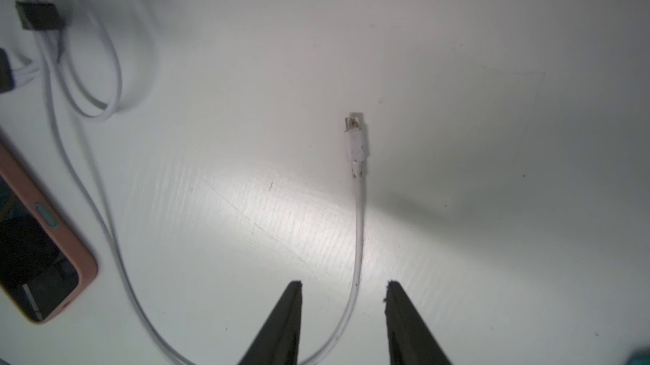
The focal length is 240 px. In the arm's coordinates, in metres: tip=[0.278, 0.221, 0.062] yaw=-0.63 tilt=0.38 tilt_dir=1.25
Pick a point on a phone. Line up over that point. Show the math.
Phone: pixel (59, 256)
Where the gripper would land: (355, 237)
Gap right in the image ≈ -0.210 m
Gap up in the image ≈ -0.026 m
Image right, in the arm's axes = (cos(yaw), sin(yaw)) = (cos(-0.63), sin(-0.63)) = (0.808, -0.589)
Image up, in the arm's axes = (-sin(yaw), cos(yaw)) = (0.589, 0.808)
Move = gap right * image right + gap up * image up = -0.210 * (0.808, -0.589) + (-0.026) * (0.589, 0.808) = (-0.185, 0.103) m
Target = tip + move = (0.278, 0.221) + (-0.185, 0.103) = (0.093, 0.324) m
Length of the move = sqrt((-0.185)^2 + 0.103^2) = 0.212 m
Already lined up (within 0.02 m)? 0.212 >= 0.02, so no
